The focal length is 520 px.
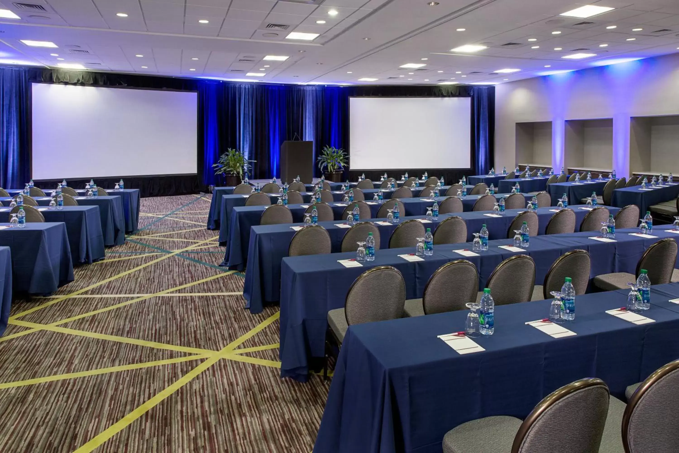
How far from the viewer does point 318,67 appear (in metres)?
14.4

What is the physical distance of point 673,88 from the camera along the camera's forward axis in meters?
12.3

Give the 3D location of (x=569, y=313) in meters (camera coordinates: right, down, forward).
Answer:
(1.22, 0.46, 2.77)

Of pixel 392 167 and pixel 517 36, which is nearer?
pixel 517 36

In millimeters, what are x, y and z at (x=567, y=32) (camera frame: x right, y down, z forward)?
(4219, -3583, 9641)

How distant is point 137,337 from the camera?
480 centimetres

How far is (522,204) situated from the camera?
28.8 ft

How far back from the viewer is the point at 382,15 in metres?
8.20

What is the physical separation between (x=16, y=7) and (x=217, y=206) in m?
4.66

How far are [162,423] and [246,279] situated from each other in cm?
253

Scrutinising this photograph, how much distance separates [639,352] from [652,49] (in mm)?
11421

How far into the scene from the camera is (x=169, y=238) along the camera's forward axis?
9.66m

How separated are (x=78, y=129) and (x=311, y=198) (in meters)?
9.33

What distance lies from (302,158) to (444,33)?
7.21 m

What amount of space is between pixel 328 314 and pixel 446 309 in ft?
2.83

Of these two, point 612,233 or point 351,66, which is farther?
point 351,66

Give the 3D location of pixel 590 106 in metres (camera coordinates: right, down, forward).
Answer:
(7.19, -3.44, 14.91)

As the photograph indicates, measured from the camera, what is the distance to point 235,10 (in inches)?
314

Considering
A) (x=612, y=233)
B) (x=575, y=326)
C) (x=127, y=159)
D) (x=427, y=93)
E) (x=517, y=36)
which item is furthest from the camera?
(x=427, y=93)

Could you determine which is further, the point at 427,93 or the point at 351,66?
the point at 427,93

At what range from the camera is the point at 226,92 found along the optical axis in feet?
59.7

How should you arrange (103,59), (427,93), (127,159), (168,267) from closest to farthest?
(168,267) < (103,59) < (127,159) < (427,93)

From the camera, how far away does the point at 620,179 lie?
1178 centimetres
